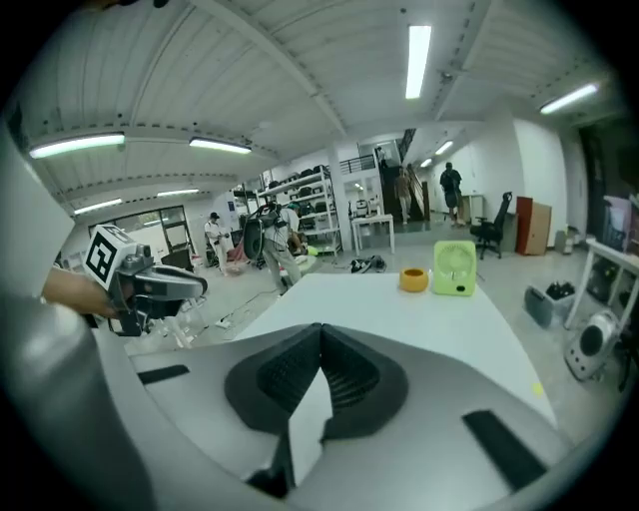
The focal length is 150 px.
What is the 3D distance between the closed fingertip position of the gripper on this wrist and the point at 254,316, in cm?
192.0

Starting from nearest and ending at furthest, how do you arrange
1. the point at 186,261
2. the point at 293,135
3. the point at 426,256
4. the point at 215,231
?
the point at 186,261
the point at 426,256
the point at 293,135
the point at 215,231

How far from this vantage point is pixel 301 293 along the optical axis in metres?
0.576

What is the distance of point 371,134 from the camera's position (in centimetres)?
266.4

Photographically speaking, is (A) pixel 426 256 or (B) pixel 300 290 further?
(A) pixel 426 256

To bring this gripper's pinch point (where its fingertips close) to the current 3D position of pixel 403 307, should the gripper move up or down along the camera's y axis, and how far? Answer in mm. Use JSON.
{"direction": "down", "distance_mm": 104}

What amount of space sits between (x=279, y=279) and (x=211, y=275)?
9.168ft

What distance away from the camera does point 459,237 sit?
257.7cm

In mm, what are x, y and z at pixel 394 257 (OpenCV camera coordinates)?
(1346, 93, 2613)

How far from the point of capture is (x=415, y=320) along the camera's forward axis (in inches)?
12.92

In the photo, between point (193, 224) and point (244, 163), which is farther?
point (193, 224)

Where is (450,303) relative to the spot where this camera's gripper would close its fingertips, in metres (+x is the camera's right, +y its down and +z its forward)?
(0.372, 0.091, 0.232)

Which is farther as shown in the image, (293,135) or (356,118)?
(293,135)

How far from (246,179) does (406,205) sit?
5.191 meters

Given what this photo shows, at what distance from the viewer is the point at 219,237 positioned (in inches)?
133.61

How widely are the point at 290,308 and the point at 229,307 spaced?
6.630 ft

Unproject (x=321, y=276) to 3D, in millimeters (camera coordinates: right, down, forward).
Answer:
(3, 112, 700)

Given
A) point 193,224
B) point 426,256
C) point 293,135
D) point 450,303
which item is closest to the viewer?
point 450,303

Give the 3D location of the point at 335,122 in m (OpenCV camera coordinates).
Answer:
(0.270, -2.429, 2.287)

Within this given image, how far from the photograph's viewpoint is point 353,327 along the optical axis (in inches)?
14.17

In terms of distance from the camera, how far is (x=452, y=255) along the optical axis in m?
0.382

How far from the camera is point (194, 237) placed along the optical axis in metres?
4.386

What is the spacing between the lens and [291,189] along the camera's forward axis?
3706 mm

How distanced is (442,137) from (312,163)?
12.680ft

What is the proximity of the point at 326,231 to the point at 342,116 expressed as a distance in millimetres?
2350

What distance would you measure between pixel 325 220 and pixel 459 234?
307.8 cm

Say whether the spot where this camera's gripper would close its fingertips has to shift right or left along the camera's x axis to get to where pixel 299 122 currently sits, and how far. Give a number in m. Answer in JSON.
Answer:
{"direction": "left", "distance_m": 0.419}
